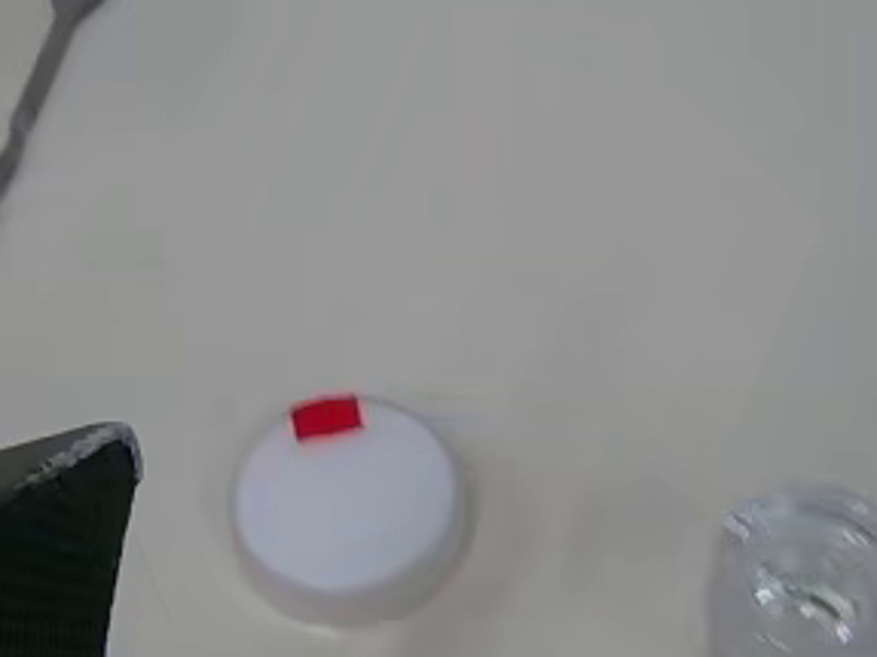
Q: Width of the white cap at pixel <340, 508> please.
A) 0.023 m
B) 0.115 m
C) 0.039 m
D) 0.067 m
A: C
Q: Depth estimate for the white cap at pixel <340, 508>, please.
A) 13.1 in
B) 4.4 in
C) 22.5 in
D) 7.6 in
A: D
